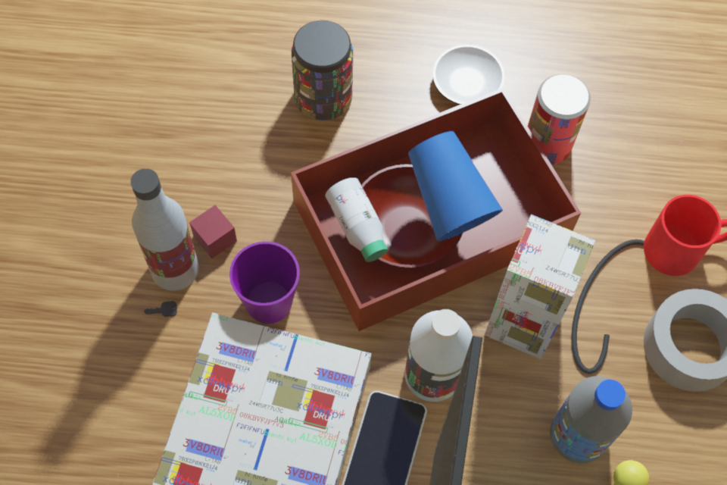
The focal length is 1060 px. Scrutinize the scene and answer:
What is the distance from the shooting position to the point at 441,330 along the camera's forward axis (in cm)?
112.5

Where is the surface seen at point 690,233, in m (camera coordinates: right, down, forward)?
(0.422, -0.011, 1.369)

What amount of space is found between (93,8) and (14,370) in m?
0.54

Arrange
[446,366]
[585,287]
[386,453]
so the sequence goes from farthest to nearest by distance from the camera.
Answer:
1. [585,287]
2. [386,453]
3. [446,366]

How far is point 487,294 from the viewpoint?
1.33 metres

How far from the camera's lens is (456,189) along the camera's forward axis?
1.25 metres

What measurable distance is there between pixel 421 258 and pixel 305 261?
0.482 feet

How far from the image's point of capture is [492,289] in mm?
1335

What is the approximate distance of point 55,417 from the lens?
4.111 feet

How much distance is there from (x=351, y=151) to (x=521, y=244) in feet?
0.94

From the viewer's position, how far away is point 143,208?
1156 millimetres

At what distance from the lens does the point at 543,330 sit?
1.22 meters

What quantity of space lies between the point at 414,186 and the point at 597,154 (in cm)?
25.5

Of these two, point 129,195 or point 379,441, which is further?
point 129,195

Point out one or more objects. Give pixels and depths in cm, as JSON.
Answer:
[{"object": "bottle", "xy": [162, 233], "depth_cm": 119.2}]

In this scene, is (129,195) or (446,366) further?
(129,195)

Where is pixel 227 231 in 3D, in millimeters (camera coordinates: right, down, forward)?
(-169, -14, 1317)

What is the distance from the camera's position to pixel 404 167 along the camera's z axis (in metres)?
1.36
